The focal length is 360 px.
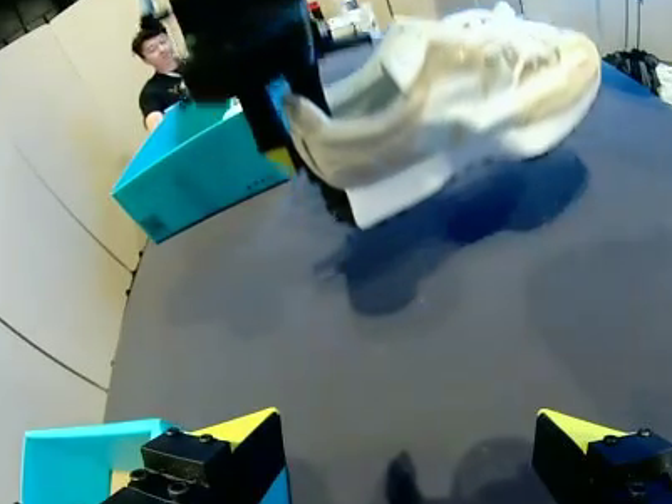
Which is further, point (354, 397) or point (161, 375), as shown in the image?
point (161, 375)

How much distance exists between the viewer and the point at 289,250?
44.2 centimetres

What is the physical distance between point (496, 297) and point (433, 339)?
0.226 feet

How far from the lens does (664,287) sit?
0.707 feet

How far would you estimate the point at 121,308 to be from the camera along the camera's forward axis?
1.845m

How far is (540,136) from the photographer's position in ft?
0.769

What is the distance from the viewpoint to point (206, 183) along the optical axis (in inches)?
21.32

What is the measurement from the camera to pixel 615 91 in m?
0.414

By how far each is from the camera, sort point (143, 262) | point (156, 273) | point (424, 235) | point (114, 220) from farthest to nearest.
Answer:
point (114, 220), point (143, 262), point (156, 273), point (424, 235)

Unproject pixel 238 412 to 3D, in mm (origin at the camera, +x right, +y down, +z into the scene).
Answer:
(-105, 157, 324)

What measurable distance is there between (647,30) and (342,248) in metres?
2.719

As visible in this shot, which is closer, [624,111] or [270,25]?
[270,25]

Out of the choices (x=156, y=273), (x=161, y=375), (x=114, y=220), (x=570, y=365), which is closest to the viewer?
(x=570, y=365)

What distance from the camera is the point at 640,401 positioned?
175 mm

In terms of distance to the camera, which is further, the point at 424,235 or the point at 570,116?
the point at 424,235

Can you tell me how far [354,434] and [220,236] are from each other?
37.5 cm

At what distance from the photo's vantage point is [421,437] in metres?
0.241

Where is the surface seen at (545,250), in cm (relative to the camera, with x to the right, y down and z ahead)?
(19.8, -0.4, 29.7)

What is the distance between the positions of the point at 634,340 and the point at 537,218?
16.3 cm

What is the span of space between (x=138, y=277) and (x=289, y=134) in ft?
1.613

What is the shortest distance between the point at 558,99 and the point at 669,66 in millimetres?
2482

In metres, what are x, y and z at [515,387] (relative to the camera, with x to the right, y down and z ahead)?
(0.135, 0.105, 0.233)

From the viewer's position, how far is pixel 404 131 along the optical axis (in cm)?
22.9
